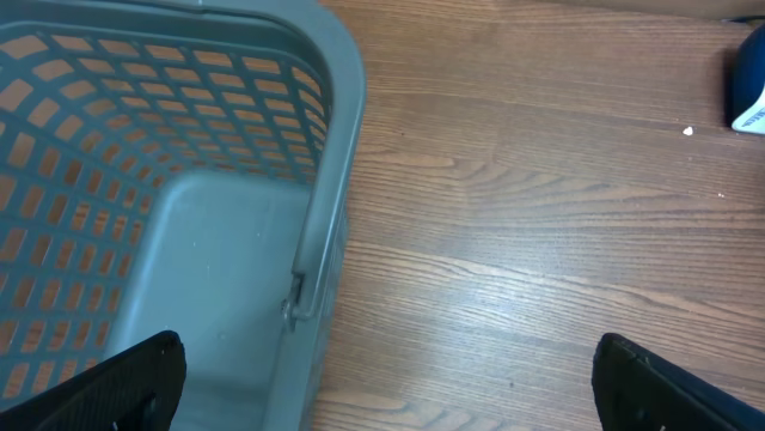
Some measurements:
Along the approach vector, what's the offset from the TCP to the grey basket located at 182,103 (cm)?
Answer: 25.7 cm
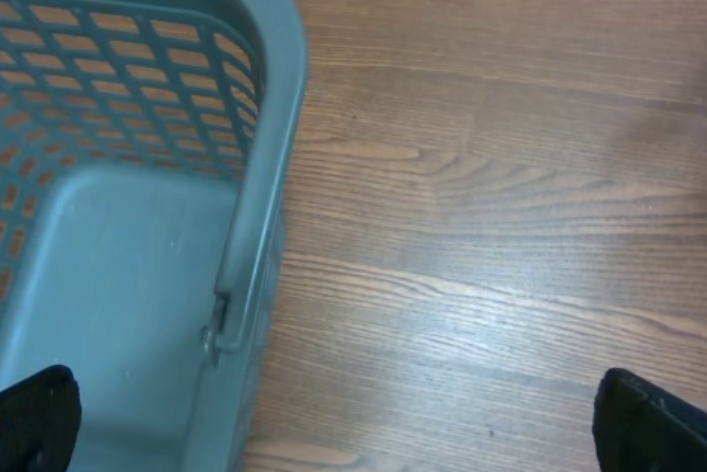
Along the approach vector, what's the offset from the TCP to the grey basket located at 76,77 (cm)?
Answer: 25.2 cm
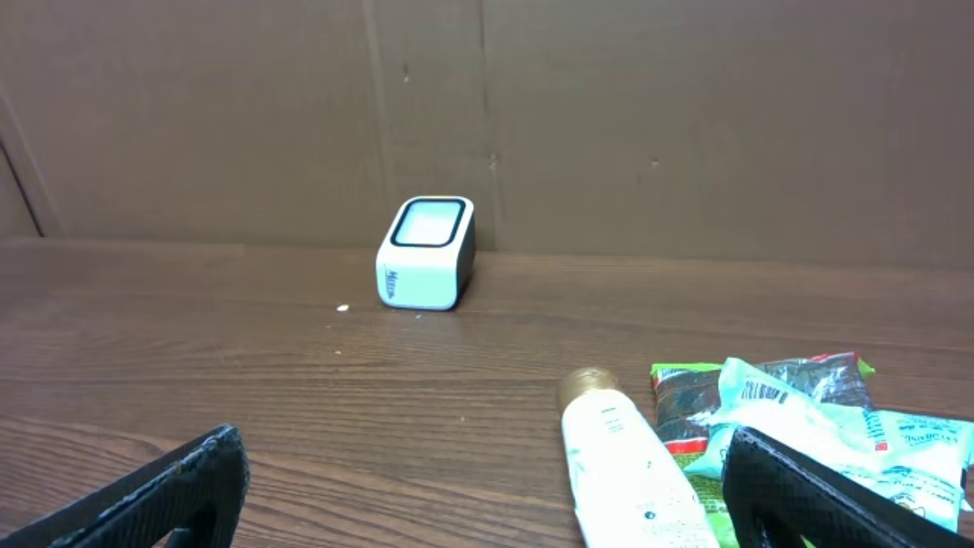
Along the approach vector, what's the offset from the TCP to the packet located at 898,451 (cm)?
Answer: 10.3 cm
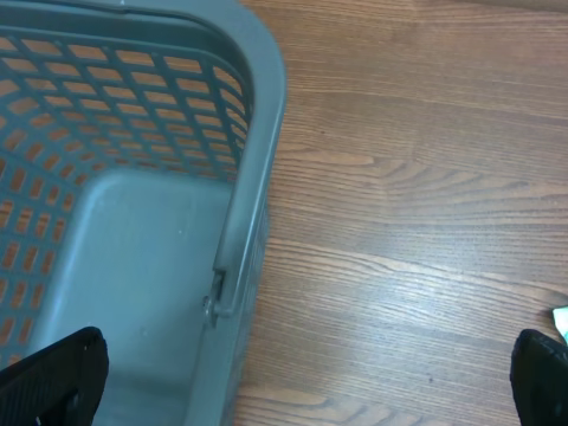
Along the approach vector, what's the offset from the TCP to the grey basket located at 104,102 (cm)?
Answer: 25.5 cm
